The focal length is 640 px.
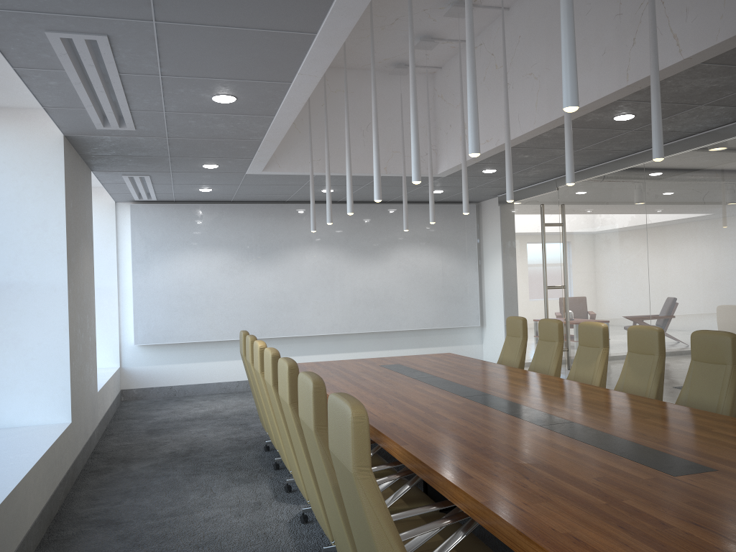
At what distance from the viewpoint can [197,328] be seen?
11.4m

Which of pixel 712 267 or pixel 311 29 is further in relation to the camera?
pixel 712 267

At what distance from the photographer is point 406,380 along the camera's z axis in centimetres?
645

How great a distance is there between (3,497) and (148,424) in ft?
17.0

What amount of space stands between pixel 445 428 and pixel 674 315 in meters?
4.96

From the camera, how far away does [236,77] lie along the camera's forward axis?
4.91 m

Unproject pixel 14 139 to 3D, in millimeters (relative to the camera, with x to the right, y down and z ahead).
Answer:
(-3501, -1350, 6318)

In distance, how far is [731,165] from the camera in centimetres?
704

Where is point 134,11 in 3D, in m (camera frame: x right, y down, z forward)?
(-1.35, -1.53, 3.69)

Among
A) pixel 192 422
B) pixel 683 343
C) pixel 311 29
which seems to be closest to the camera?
pixel 311 29

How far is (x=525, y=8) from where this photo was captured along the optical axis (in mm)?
6979

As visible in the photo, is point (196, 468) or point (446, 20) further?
point (446, 20)

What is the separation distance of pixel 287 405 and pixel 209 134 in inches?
143

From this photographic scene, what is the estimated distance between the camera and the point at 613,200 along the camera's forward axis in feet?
29.5

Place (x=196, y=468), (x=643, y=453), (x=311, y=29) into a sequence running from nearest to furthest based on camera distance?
1. (x=643, y=453)
2. (x=311, y=29)
3. (x=196, y=468)

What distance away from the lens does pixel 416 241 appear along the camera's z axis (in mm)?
12570

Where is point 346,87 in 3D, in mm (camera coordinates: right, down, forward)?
(-224, -1995, 6738)

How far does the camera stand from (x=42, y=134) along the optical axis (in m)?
6.39

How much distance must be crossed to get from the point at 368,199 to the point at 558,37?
607 centimetres

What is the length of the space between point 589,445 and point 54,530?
13.7ft

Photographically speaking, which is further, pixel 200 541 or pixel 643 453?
pixel 200 541

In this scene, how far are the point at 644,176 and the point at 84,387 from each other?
7406 millimetres

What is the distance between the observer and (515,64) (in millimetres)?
7208
